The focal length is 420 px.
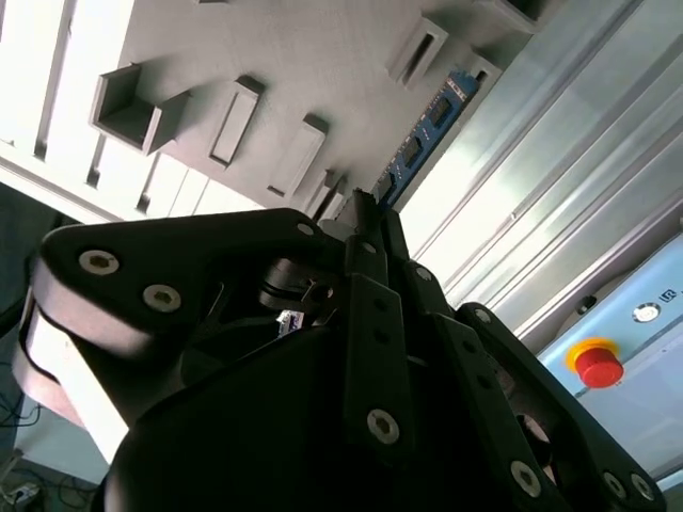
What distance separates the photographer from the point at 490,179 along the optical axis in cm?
29.1

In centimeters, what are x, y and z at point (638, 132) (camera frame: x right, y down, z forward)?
(19.1, -7.6, 26.7)

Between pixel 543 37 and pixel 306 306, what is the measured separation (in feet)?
0.750

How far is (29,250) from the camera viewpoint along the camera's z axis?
4.680 feet

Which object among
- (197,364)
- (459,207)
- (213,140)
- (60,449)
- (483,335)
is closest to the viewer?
(197,364)

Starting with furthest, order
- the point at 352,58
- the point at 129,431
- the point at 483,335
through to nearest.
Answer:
the point at 352,58 → the point at 483,335 → the point at 129,431

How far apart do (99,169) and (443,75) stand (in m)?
0.253

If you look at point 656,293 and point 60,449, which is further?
point 60,449

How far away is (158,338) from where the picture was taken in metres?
0.069

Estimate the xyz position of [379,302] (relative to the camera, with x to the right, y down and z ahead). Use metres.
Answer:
(0.009, 0.012, 0.098)

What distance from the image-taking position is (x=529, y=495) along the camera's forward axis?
0.065 metres

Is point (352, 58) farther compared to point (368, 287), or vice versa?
point (352, 58)

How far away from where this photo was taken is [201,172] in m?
0.299

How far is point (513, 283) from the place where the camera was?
0.333 m

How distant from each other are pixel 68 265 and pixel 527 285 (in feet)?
1.074

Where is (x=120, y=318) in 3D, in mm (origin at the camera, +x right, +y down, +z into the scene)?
(-36, 11, 68)

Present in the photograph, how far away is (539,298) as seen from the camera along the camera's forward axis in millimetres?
339

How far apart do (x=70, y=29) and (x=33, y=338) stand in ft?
0.865

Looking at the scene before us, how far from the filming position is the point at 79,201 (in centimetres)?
33.0

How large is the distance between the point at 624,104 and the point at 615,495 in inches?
10.12

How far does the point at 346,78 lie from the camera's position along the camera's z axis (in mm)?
257

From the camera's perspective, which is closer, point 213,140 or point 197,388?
point 197,388

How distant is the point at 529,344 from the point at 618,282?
9.5 cm
